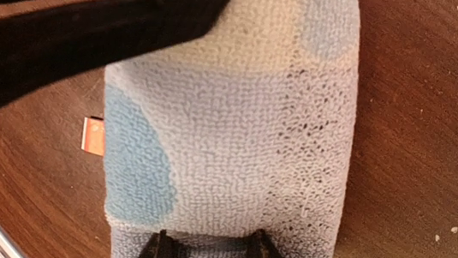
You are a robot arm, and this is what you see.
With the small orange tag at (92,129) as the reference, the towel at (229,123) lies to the right in the picture.
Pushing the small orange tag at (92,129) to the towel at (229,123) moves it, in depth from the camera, closer
